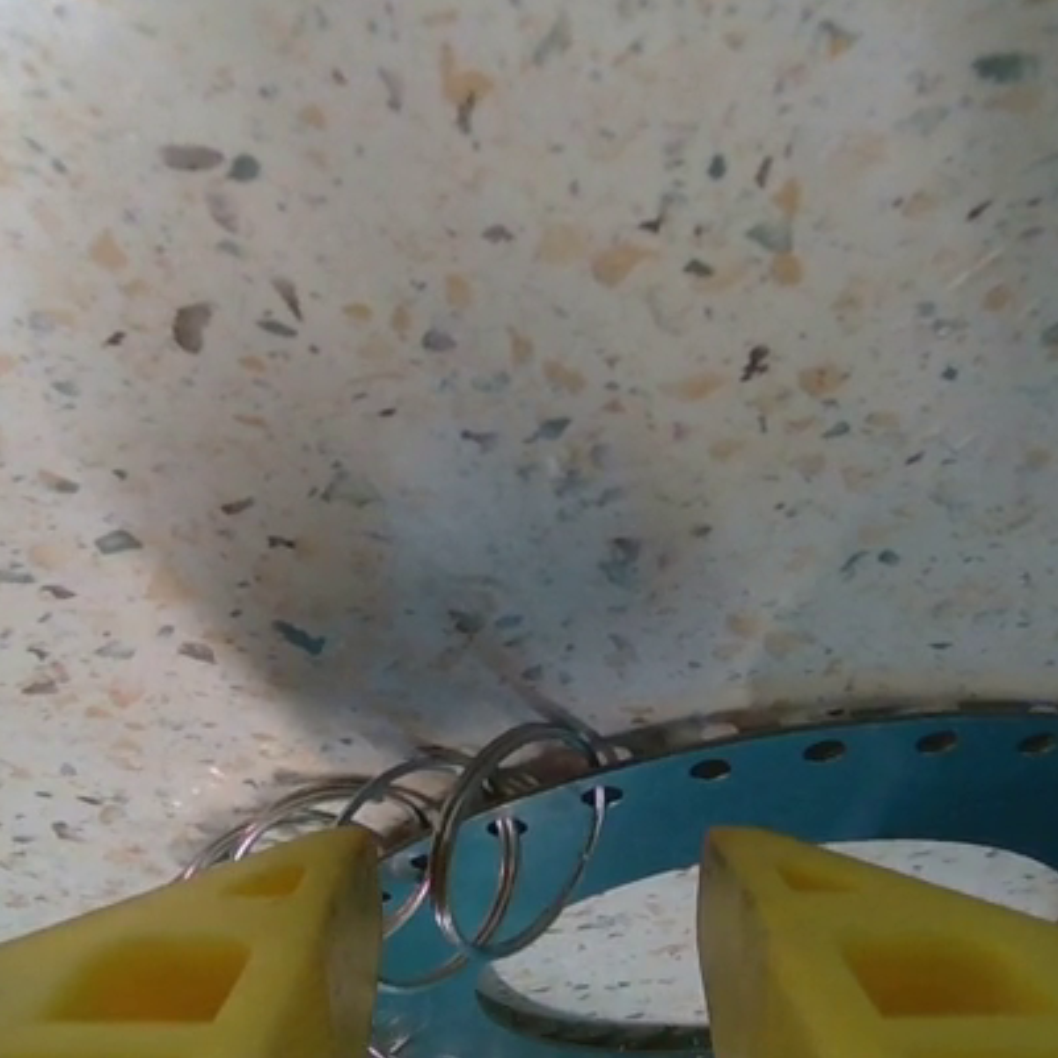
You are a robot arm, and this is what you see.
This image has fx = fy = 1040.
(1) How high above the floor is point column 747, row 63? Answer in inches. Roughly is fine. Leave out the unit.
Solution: 0
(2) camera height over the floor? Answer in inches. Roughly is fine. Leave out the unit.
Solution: 2
